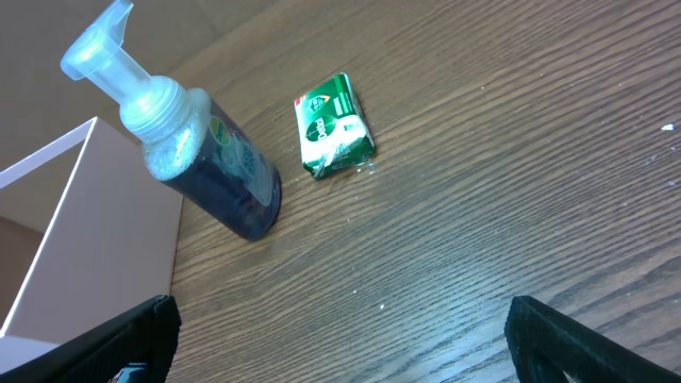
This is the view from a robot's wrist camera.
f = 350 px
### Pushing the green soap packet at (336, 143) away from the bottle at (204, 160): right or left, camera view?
right

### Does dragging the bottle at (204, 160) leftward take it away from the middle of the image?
yes

